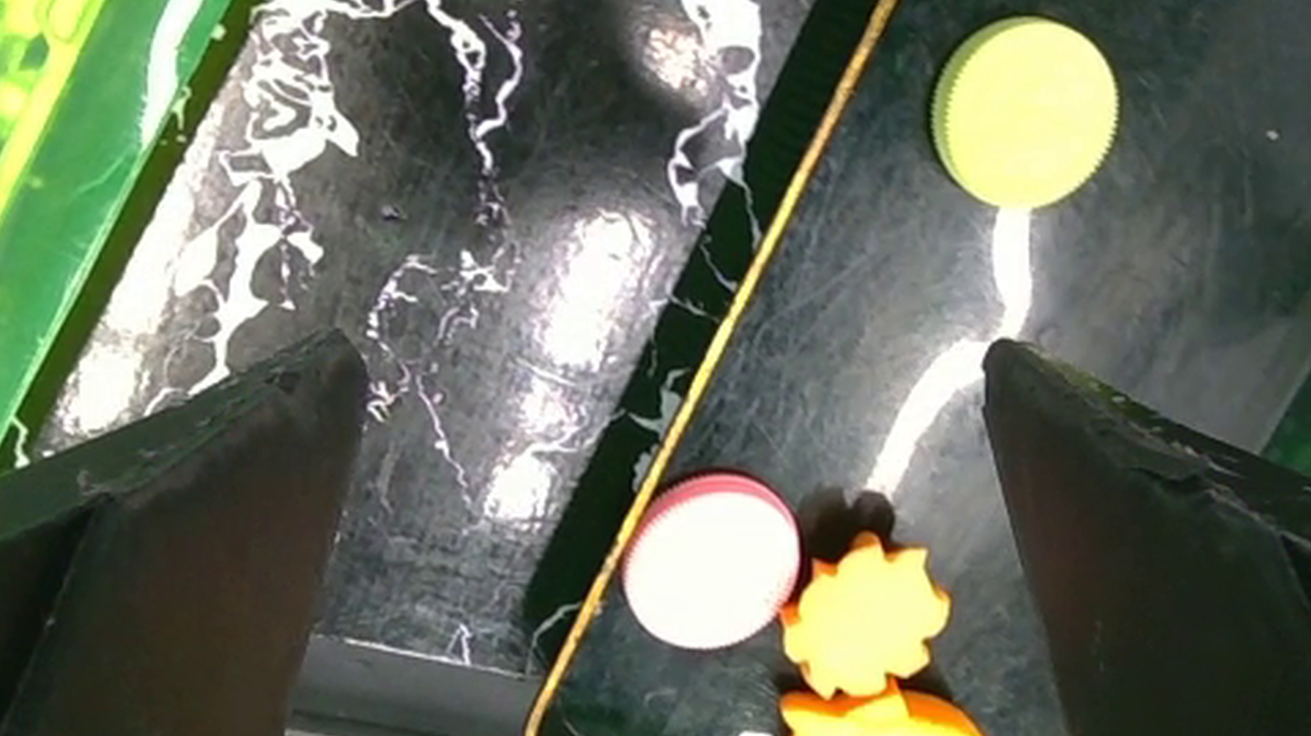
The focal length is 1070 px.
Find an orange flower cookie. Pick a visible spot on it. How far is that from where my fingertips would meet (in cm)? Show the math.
Where the fingertips would meet: pixel (679, 356), depth ~ 14.9 cm
Orange flower cookie: pixel (863, 619), depth ~ 26.7 cm
Ahead = object depth - fingertip depth = 26.7 - 14.9 = 11.8 cm
Right of the fingertips ~ 4.5 cm
Down from the fingertips ~ 8.2 cm
Distance = sqrt(ahead**2 + right**2 + down**2) = sqrt(11.8**2 + 4.5**2 + 8.2**2) = 15.1 cm
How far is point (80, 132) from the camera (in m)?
0.197
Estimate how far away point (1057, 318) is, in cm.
27.5
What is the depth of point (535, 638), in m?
0.270
